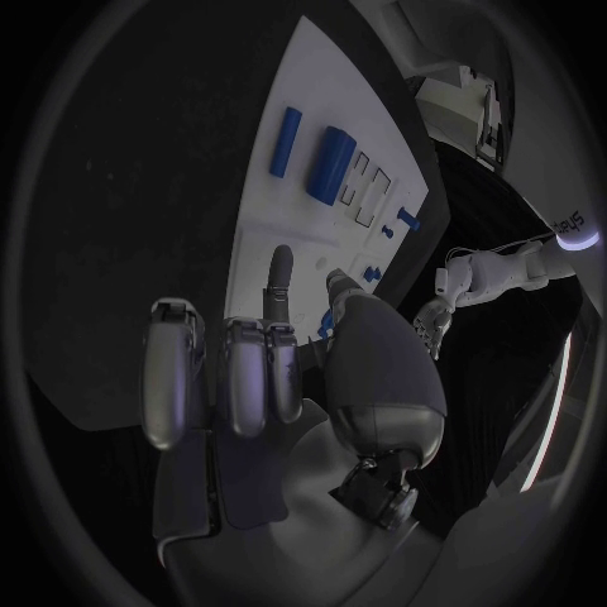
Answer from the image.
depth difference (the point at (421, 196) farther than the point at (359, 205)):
9.3 centimetres
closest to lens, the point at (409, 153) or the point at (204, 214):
The point at (204, 214)
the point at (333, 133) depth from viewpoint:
13.2 centimetres
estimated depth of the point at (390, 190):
23.9 centimetres
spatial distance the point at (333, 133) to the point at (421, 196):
30.9 centimetres
